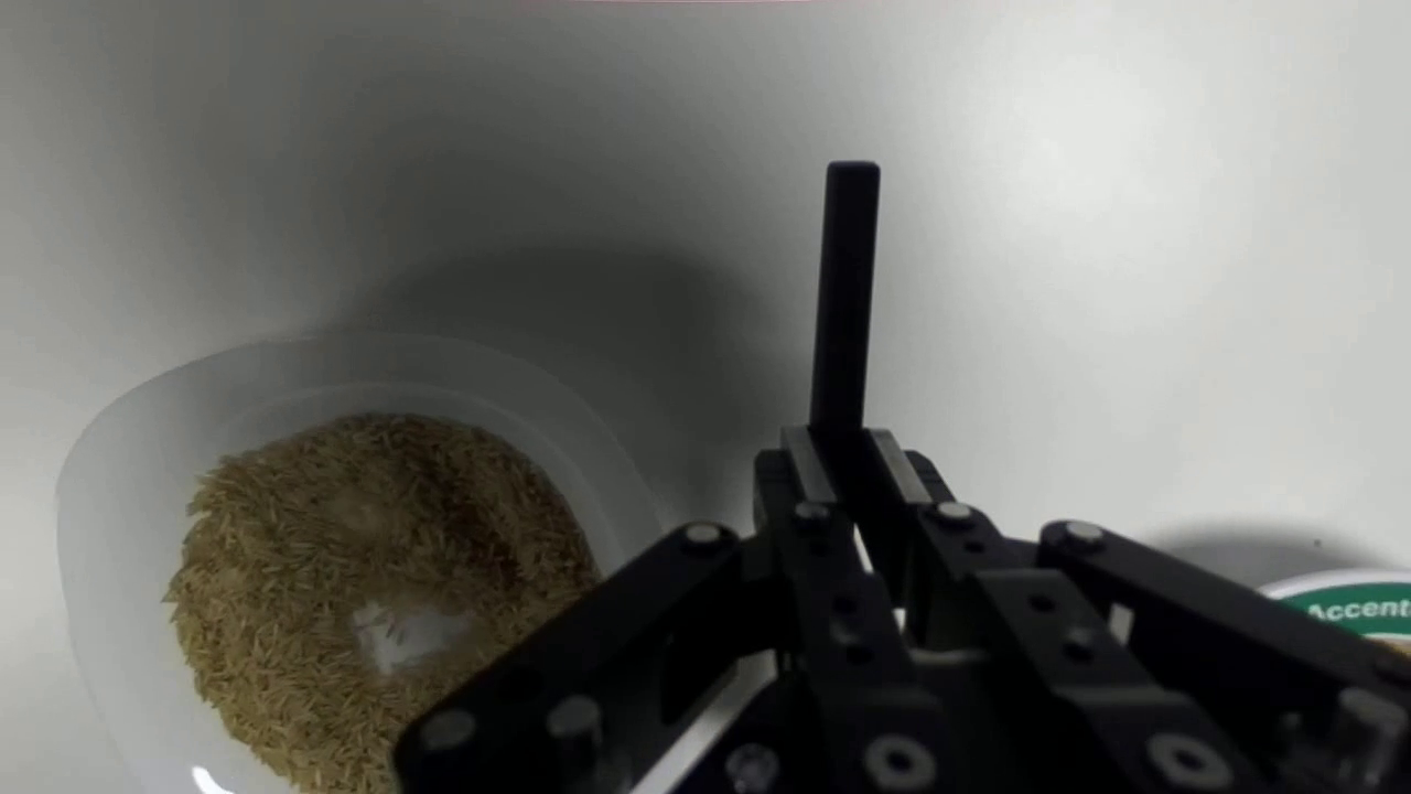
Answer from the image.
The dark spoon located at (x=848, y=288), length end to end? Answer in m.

~0.053 meters.

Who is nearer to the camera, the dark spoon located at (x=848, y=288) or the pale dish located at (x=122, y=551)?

The dark spoon.

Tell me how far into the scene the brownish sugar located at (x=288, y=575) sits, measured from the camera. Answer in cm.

~29.3 centimeters.

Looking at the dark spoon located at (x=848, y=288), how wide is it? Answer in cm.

~1.0 centimeters.

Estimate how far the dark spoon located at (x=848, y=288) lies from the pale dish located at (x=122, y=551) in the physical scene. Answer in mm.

~279 millimeters.

